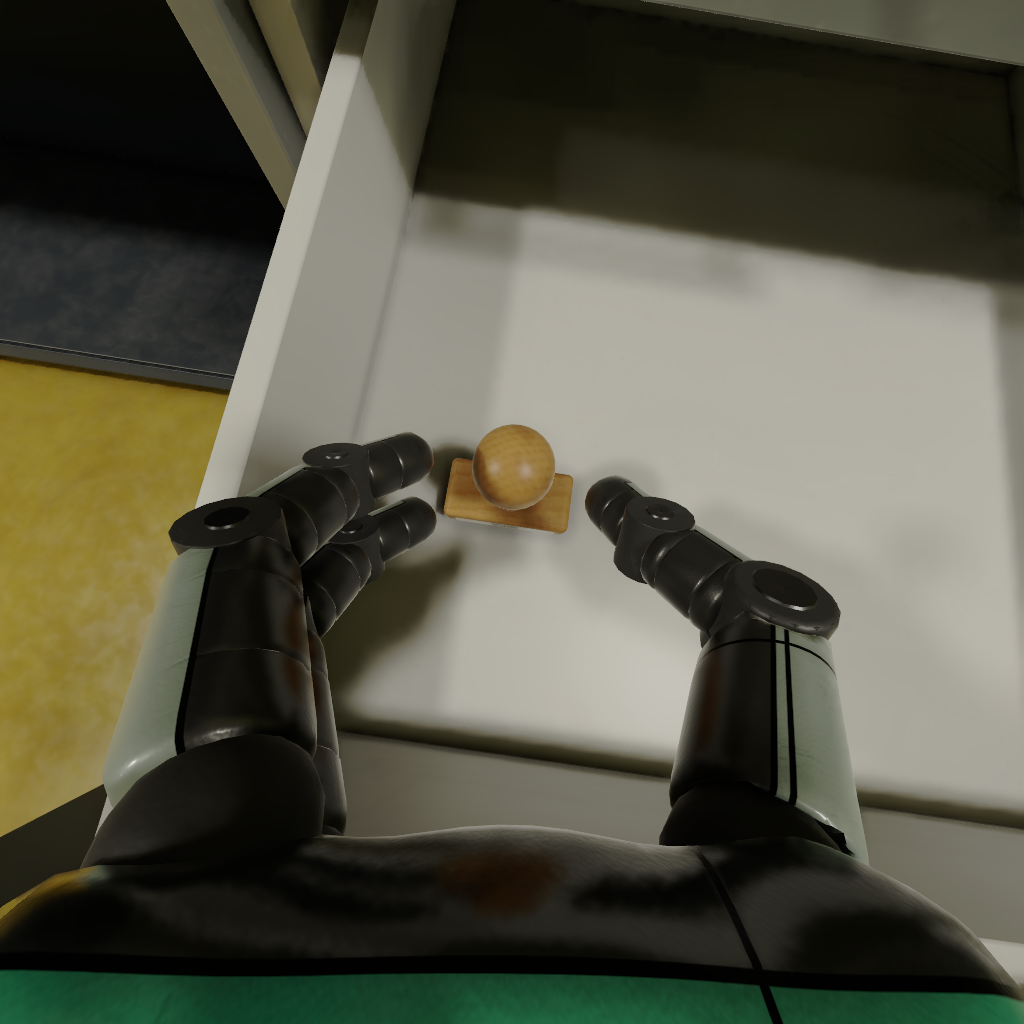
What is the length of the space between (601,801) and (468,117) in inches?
15.40

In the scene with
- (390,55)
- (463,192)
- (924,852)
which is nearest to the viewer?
(924,852)

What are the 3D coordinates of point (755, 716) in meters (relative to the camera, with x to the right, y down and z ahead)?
(0.035, 0.029, 0.054)

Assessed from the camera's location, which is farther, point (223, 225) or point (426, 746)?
point (223, 225)

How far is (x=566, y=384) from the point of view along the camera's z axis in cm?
21.9

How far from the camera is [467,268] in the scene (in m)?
0.230

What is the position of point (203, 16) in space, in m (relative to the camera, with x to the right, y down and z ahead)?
(-0.116, -0.186, 0.144)

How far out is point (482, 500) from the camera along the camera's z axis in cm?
18.8

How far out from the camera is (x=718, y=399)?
221mm

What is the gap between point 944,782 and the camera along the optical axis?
0.621 feet

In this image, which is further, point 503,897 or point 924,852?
point 924,852

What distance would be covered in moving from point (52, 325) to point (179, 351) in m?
0.241

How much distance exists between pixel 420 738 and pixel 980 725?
0.925ft

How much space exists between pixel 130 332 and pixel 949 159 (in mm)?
1118

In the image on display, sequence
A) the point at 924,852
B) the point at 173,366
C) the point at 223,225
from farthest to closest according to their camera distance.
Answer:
the point at 223,225
the point at 173,366
the point at 924,852

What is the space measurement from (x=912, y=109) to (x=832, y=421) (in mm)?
250

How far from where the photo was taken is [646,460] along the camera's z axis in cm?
21.3

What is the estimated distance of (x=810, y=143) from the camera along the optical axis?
25.7 cm

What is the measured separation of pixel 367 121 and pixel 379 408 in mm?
124

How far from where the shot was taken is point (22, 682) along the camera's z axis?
0.734 m

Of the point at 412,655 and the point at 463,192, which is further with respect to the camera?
the point at 463,192

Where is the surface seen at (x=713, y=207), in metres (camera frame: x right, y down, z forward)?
(0.129, -0.195, 0.245)

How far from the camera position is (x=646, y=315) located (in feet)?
0.751
